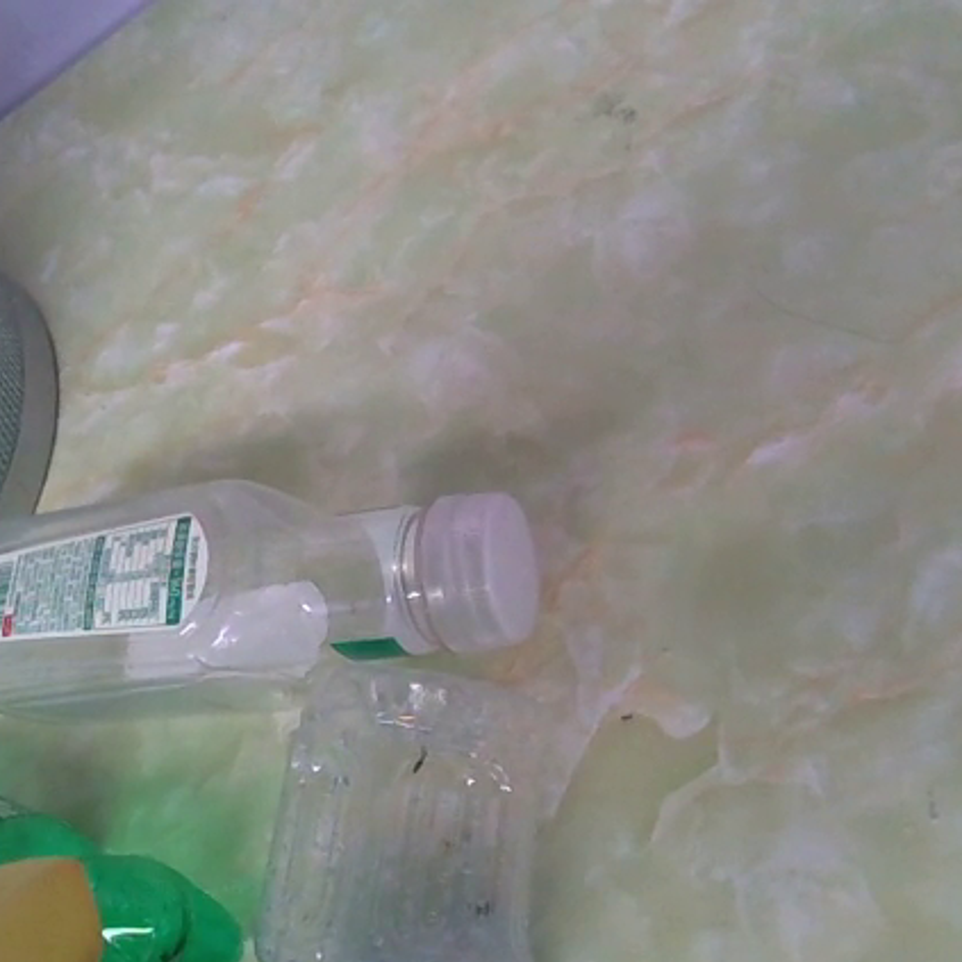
gripper too close to the white-labelled bottle at 217,596. which way should it move sideways, left or right?
Right
If the robot moves its gripper to the right, does the gripper move toward the green bottle at 153,924? (yes/no)
No
As seen in this image, should the gripper go up or down to move away from the green bottle at 153,924?
Up
In the image, should the green bottle at 153,924 move up or down to reach the white-labelled bottle at 217,596?
Up
If the gripper travels 0.07 m the way it's pointing, do its fingertips pass the point level with the white-labelled bottle at 217,596? (yes/no)
No
